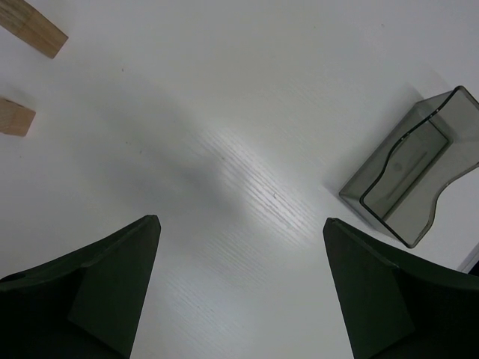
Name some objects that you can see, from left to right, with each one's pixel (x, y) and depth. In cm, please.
wooden block: [15, 119]; 29.0 cm
wooden block: [17, 16]; 25.4 cm

